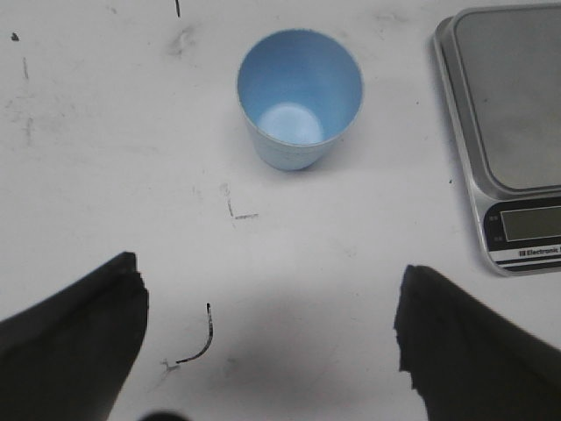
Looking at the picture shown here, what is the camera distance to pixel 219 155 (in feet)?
1.06

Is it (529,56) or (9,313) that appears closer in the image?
(9,313)

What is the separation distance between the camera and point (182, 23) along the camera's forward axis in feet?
1.15

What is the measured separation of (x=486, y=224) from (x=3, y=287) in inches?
12.96

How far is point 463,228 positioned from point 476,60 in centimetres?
12.3

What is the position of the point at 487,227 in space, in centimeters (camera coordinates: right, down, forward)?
(14.3, 2.5, 30.0)

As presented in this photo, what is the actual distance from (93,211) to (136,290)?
224mm

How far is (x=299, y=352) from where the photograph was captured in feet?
0.95

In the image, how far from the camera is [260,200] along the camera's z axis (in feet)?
1.04

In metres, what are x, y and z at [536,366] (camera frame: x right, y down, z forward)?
(0.040, 0.028, 0.068)

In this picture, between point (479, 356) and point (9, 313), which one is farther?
point (9, 313)

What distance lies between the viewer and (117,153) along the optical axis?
318 millimetres

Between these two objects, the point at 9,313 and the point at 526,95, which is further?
the point at 526,95

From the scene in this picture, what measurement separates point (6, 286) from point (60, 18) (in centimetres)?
20.8

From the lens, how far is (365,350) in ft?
0.96

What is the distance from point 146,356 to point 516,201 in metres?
0.27

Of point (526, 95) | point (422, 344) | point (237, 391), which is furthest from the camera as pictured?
point (526, 95)

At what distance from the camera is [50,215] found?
11.92 inches

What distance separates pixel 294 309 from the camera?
29.8cm

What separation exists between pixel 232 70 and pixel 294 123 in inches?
2.57

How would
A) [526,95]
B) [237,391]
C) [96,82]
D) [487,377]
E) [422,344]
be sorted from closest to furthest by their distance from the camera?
[487,377] < [422,344] < [237,391] < [526,95] < [96,82]

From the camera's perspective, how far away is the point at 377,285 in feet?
1.00

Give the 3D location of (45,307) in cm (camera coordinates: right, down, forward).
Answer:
(-4.4, 2.2, 8.1)
